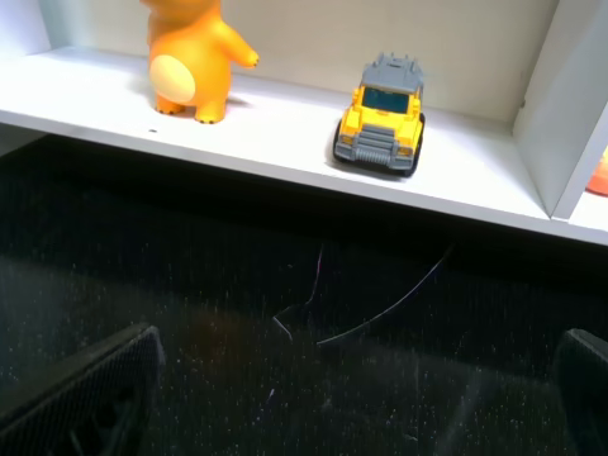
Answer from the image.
Question: How far is pixel 228,280 from where the picture was taken, in centimetres? Just the number.
Answer: 33.9

Question: How far is pixel 367,37 from where the picture was taken, in centimetres? Just the number.
Answer: 41.4

Question: How far is pixel 336,79 from where the picture was taken, in centimetres? Just the number.
Answer: 44.6

Question: How far is pixel 470,141 from where the picture was taken, in centimetres? Just the number.
Answer: 37.3

Question: How far is pixel 160,53 from where the picture was taken, in centimetres? Just the number.
Answer: 31.9

Question: How far is pixel 80,261 from where the picture was taken, in centimetres? Just the number.
Answer: 34.6

Question: Would you say pixel 47,155 sits under 80 cm away from the camera?
Answer: Yes

